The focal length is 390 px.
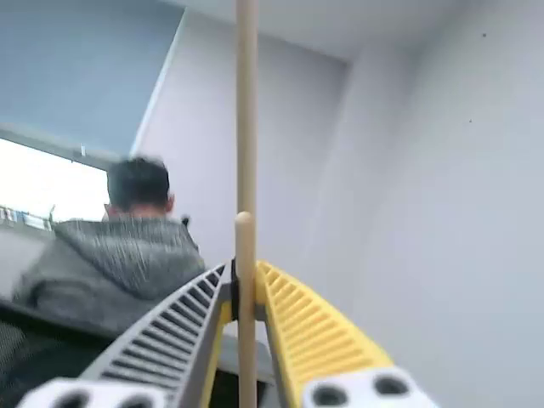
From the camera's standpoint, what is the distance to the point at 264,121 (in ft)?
5.817

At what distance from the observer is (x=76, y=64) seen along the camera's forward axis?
5.553 feet

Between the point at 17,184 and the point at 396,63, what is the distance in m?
1.727

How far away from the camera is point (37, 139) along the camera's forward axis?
63.50 inches

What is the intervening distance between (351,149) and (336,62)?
0.503 m

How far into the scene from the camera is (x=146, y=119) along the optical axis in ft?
5.578

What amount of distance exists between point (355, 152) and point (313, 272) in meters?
0.541

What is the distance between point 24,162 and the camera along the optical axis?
1.641m

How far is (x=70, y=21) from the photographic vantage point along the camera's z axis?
172.1cm

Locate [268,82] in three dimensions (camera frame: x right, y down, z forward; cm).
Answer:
(2.5, -54.3, 180.7)

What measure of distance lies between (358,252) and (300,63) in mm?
935

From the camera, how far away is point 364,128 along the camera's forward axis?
1.677m

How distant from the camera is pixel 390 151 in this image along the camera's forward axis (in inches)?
65.60

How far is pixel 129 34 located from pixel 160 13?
17.8cm

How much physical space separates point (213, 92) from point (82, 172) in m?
0.675

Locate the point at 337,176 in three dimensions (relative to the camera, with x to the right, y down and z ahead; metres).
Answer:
(0.318, -0.097, 1.635)

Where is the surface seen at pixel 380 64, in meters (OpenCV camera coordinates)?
(0.527, -0.605, 1.740)

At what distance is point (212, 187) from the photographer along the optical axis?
1.701m
